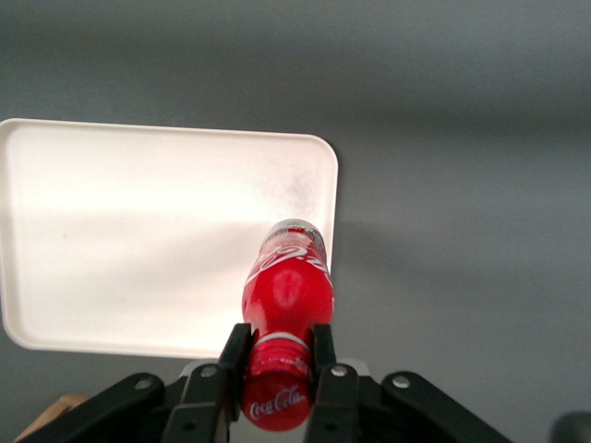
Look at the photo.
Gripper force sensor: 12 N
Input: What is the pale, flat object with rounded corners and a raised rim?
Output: It is a shallow tray.
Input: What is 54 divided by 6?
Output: 54 divided by 6 is 9.
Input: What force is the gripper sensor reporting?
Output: The gripper sensor is reporting 12 N.
Input: How do the cream tray seen at [138, 239] and the bottle seen at [287, 286] compare, which is closer to the camera?
Output: the bottle
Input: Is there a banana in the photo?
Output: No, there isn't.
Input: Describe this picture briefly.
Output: A black robot gripper holds a red Coca-Cola bottle over a grey surface, next to a pale, shallow tray.
